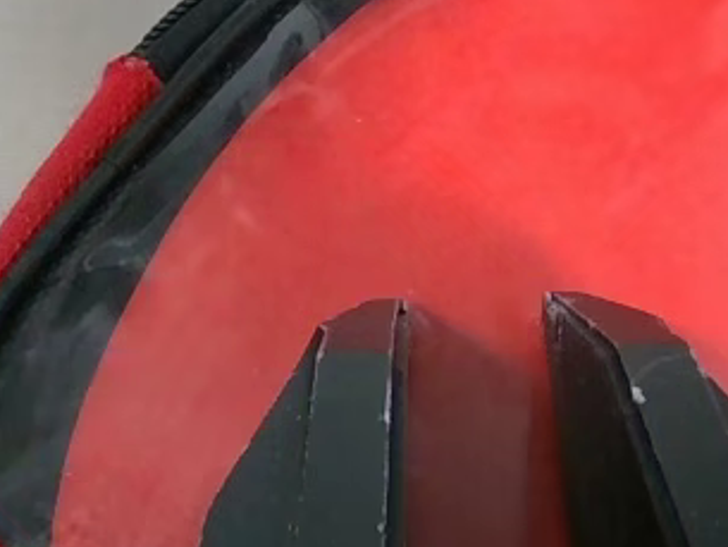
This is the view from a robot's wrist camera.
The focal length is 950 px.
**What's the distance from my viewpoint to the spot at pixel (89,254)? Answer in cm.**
About 10.0 cm.

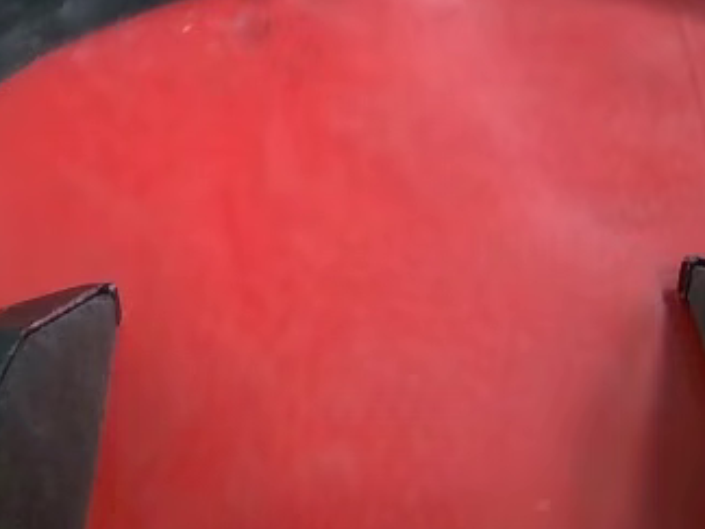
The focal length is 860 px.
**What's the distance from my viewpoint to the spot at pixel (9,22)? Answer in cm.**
About 12.1 cm.

